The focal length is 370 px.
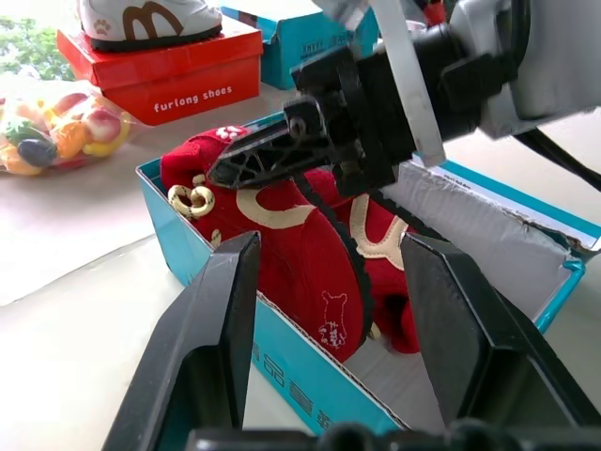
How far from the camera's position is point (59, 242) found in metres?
0.274

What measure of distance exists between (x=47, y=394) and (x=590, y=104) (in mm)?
283

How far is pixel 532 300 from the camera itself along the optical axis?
0.195m

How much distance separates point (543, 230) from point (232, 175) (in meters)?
0.164

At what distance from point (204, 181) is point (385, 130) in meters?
0.099

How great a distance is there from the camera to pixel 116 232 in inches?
11.19

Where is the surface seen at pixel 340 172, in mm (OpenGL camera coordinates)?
(20, 27, -177)

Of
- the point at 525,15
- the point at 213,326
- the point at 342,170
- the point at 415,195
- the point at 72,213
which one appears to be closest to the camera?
the point at 213,326

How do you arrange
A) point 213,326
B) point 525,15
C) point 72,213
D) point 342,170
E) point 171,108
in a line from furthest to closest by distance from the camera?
point 171,108, point 72,213, point 342,170, point 525,15, point 213,326

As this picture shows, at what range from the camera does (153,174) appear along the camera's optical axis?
218 millimetres

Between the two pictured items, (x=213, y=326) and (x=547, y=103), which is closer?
(x=213, y=326)

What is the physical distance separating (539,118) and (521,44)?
0.095 feet

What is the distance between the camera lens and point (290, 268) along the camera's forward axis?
181 millimetres

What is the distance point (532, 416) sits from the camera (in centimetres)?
6.2

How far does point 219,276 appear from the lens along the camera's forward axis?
73 mm

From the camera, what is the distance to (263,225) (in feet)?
0.613

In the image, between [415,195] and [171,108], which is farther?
[171,108]

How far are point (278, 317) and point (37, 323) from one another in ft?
0.576

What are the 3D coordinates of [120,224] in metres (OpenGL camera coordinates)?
(-0.142, 0.004, -0.290)

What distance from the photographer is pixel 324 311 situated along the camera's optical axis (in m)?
0.175

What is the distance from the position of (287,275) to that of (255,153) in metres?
0.061

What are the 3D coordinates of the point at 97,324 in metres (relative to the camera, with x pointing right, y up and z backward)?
(-0.126, -0.060, -0.227)

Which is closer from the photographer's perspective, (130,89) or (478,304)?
(478,304)
